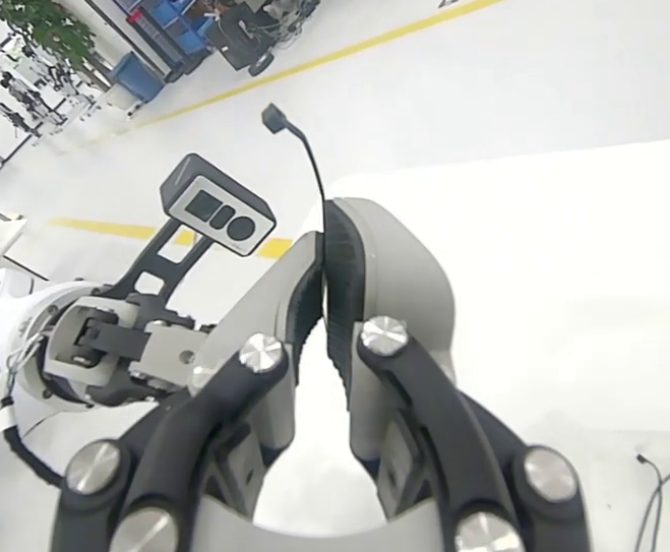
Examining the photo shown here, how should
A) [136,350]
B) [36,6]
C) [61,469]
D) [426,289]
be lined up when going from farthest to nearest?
1. [36,6]
2. [61,469]
3. [136,350]
4. [426,289]

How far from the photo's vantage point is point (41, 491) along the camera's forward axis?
198.7cm

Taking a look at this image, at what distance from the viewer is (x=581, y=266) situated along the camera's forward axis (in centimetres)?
39.5

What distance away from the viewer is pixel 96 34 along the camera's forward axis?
4.661 metres

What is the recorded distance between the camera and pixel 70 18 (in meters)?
4.516

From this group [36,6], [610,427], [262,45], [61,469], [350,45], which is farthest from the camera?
[36,6]

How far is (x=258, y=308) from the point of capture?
0.099 metres

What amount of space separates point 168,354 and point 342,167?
1.917m

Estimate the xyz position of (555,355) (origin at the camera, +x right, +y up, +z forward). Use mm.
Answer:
(174, -60, 372)

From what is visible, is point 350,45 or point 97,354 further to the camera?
point 350,45

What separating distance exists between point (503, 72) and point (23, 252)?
4.360m

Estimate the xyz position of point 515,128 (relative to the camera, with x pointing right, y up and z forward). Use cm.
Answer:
(62.2, 51.8, 153.2)

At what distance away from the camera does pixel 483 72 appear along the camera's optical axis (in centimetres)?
179.7

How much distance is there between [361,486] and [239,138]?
2798 millimetres

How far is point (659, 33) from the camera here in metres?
1.386

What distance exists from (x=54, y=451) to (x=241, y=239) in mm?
2281

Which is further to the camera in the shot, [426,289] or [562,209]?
[562,209]

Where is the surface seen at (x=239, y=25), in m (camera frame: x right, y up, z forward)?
(-0.789, 2.065, 3.471)

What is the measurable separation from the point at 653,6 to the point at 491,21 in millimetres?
673

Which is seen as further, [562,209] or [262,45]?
[262,45]

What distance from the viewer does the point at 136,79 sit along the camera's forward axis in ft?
16.001

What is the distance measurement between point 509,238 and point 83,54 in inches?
225.81

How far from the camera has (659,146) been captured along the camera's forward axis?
1.326ft
